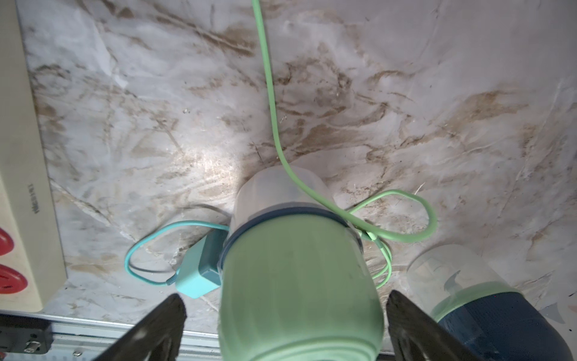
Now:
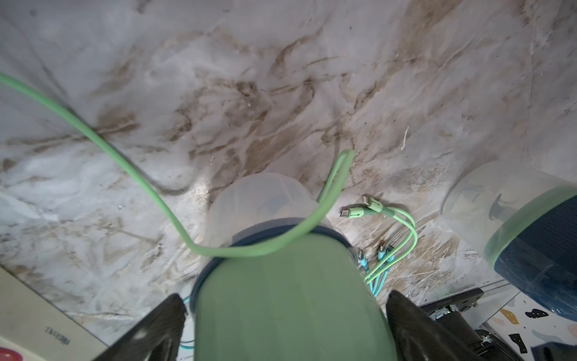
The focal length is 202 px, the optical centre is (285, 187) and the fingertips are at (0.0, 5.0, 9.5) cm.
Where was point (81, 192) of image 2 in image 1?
[164, 78]
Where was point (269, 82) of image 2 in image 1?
[360, 87]
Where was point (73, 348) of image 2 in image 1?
[37, 221]
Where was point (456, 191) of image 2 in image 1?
[426, 256]
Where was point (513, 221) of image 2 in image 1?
[463, 293]
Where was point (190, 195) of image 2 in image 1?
[246, 138]
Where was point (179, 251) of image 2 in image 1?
[201, 182]
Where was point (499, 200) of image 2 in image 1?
[457, 275]
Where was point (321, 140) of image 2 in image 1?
[365, 155]
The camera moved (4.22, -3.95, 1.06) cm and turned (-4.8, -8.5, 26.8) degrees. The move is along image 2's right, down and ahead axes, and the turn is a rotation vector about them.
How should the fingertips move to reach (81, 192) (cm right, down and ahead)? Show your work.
Match in image 1: (164, 78)
Lens distortion: small
Corrected for the turn = (164, 78) rotated by (4.8, 8.5, -26.8) degrees = (161, 124)
Shift in x = 161 − 81 = 80 px
Pixels from centre = 161 − 285 = -124 px
Depth = (focal length × move right − pixels from centre × move ahead) / shift = (202 × 4.22 − (-124) × 1.06) / 80 = (852.44 − (-131.44)) / 80 = 983.88 / 80 = 12.3 cm
Right of the camera = (x − centre x) × depth / focal length = (81 − 285) × 12.3 / 202 = -12.4 cm
Down from the camera = (y − centre y) × depth / focal length = (192 − 187) × 12.3 / 202 = 0.3 cm
Offset = (right, down, depth) − fingertips = (-12.4, 0.3, 12.3) − (0.0, 5.0, 9.5) = (-12.4, -4.7, 2.8) cm
Would closing now pinch that exact spot? no
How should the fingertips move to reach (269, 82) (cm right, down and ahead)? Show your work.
Match in image 1: (360, 87)
Lens distortion: small
Corrected for the turn = (360, 87) rotated by (4.8, 8.5, -26.8) degrees = (335, 26)
Shift in x = 335 − 269 = 66 px
Pixels from centre = 335 − 285 = 50 px
Depth = (focal length × move right − pixels from centre × move ahead) / shift = (202 × 4.22 − 50 × 1.06) / 66 = (852.44 − 53) / 66 = 799.44 / 66 = 12.1 cm
Right of the camera ≈ -0.9 cm
Down from the camera ≈ -5.9 cm
Offset = (right, down, depth) − fingertips = (-0.9, -5.9, 12.1) − (0.0, 5.0, 9.5) = (-0.9, -10.9, 2.6) cm
Would closing now pinch that exact spot? no
